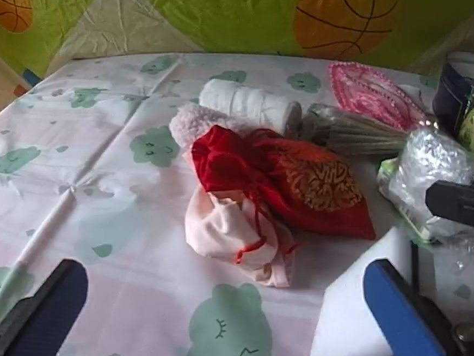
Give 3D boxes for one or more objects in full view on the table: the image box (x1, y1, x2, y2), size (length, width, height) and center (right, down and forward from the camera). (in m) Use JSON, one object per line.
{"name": "light pink drawstring pouch", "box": [184, 186, 296, 287], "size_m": [0.067, 0.035, 0.046], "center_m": [0.001, 0.029, 0.185]}

